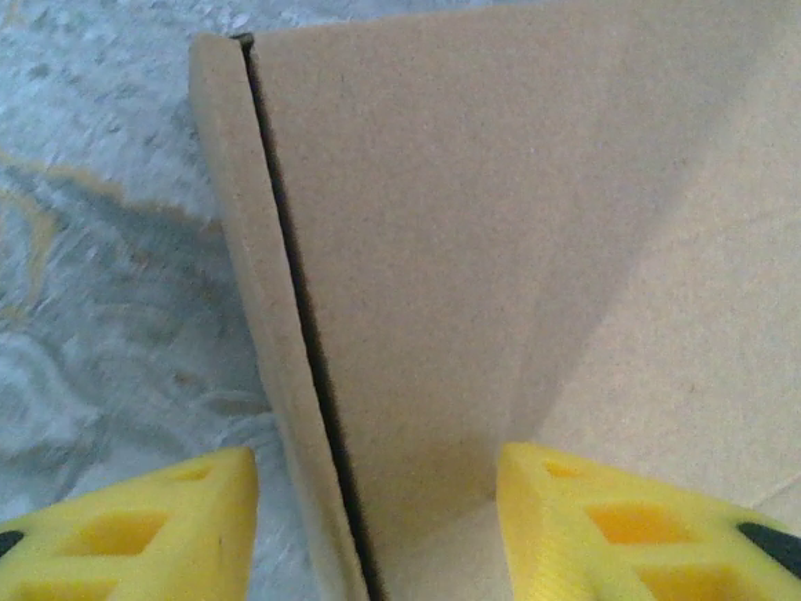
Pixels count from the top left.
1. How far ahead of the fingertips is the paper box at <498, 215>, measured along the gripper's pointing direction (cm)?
2.5 cm
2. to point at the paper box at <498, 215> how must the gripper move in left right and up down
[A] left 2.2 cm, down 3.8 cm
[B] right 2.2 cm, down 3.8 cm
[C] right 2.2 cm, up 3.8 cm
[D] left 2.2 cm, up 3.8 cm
C
